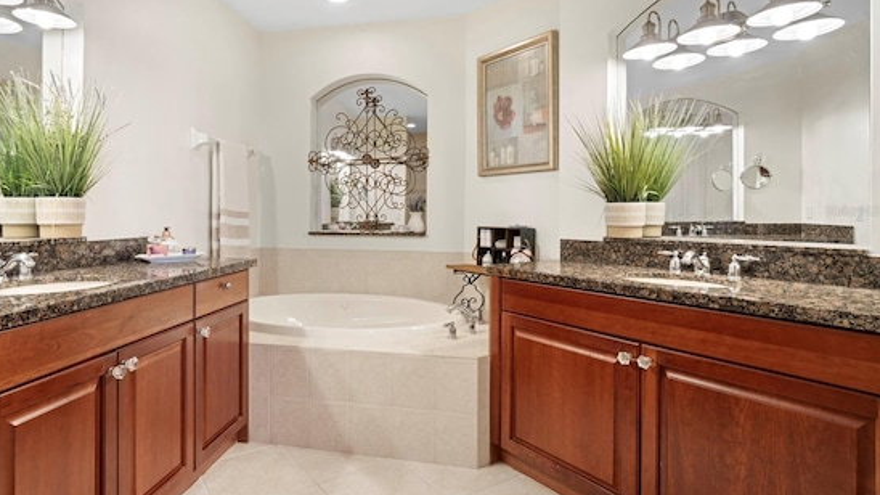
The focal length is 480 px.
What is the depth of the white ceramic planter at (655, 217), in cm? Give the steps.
Endpoints: (656, 201), (653, 238)
Actual span ≈ 16.2 cm
Apparent span = √((656 − 653)² + (238 − 201)²) = 37 px
Depth = focal length × actual span / apparent span = 480 × 16.2 / 37 = 210.2 cm
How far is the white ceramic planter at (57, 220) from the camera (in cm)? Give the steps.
Endpoints: (35, 217), (85, 217)
Actual span ≈ 18.4 cm
Apparent span = 85 − 35 = 50 px
Depth = focal length × actual span / apparent span = 480 × 18.4 / 50 = 176.6 cm
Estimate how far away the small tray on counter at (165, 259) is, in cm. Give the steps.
Endpoints: (135, 258), (204, 258)
Actual span ≈ 30.7 cm
Apparent span = 204 − 135 = 69 px
Depth = focal length × actual span / apparent span = 480 × 30.7 / 69 = 213.6 cm
